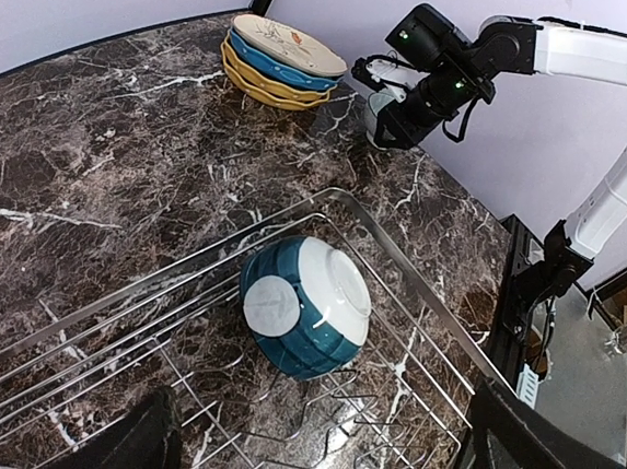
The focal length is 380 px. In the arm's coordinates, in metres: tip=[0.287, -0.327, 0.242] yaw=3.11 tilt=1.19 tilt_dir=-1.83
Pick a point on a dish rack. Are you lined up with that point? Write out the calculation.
Dish rack: at (61, 384)
Spot straight below the gripper: (191, 443)
Offset right in the image ~ -0.111 m
Offset up in the image ~ 0.024 m
Image right, in the arm's axes = (cos(yaw), sin(yaw)) = (cos(3.11), sin(3.11)) = (-1.000, 0.032)
Image up, in the arm's axes = (-sin(yaw), cos(yaw)) = (-0.032, -1.000)
Move = offset right * image right + offset up * image up = -0.111 * (-1.000, 0.032) + 0.024 * (-0.032, -1.000) = (0.110, -0.028) m
Target = tip + move = (0.287, -0.327) + (0.110, -0.028) = (0.397, -0.355) m
Length of the move = sqrt(0.110**2 + (-0.028)**2) = 0.114 m
Lined up (within 0.02 m)? 0.114 >= 0.02, so no
